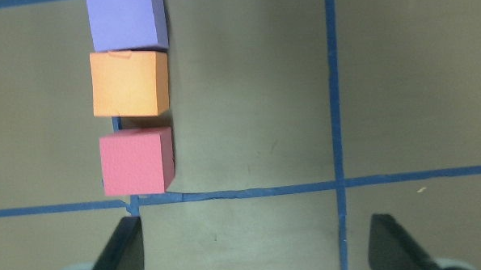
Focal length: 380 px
Input: How far would the fingers have to move in a straight line to touch the orange block at (129,78) (inches)? Tell me briefly.
Output: The gap is 9.1 inches.
Input: Before approaching the purple block at (126,7), how far must I move horizontally and vertically to be lined up (inches)? Tell me briefly.
Output: Move the gripper 4.2 inches to the left and 4.2 inches up.
Input: If the end effector travels 10 inches straight along where it's pointed, does it stop short of the purple block at (126,7)?
Output: No
